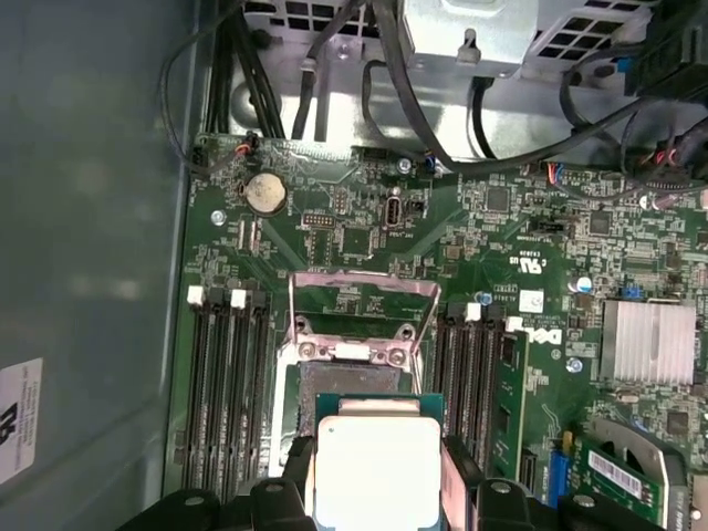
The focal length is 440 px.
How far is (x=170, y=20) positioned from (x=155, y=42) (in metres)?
0.022

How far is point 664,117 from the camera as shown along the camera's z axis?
23.7 centimetres

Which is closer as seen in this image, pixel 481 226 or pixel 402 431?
pixel 402 431

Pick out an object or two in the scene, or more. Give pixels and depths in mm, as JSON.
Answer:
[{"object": "finned heatsink", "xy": [653, 337], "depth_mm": 228}, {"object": "cpu", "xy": [376, 464], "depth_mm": 149}, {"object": "open motherboard socket", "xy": [290, 401], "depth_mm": 226}]

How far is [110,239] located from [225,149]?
94 millimetres

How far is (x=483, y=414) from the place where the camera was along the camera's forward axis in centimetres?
23.0

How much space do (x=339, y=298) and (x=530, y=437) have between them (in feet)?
0.419

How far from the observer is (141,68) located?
166 mm

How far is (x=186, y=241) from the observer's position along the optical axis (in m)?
0.226

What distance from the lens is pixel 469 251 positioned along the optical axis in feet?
0.772

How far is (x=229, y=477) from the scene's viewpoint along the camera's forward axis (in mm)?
223

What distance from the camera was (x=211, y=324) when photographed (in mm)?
222

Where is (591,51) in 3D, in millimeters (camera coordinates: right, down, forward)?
(130, -120, 236)

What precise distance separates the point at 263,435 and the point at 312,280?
8.4cm

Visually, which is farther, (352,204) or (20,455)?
(352,204)

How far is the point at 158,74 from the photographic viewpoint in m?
0.183

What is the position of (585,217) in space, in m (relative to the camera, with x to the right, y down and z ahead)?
(0.128, -0.030, 0.239)
